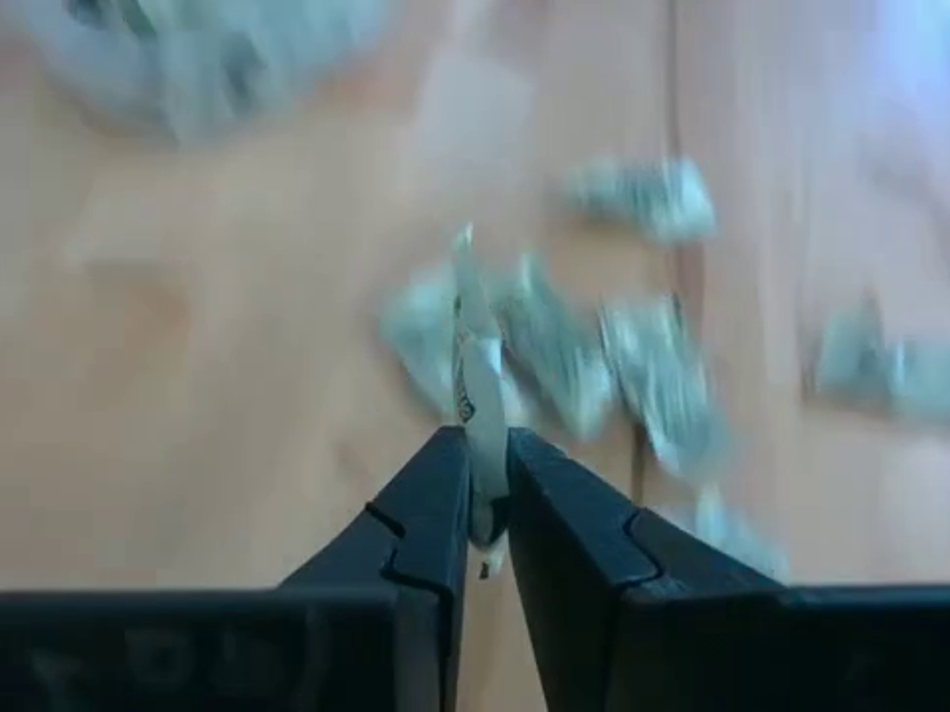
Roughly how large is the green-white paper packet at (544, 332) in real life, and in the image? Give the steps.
Actual span ≈ 4.8 cm
Opposite edges: (508, 285), (609, 415)
Apparent span = √((609 − 508)² + (415 − 285)²) = 165 px
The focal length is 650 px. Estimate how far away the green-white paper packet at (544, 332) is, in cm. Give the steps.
Distance = focal length × actual span ÷ apparent span = 650 × 4.8 ÷ 165 = 18.9 cm
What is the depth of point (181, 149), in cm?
21.1
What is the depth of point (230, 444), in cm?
16.6
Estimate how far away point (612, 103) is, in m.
0.26
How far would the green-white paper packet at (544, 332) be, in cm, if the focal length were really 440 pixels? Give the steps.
Distance = focal length × actual span ÷ apparent span = 440 × 4.8 ÷ 165 = 12.8 cm
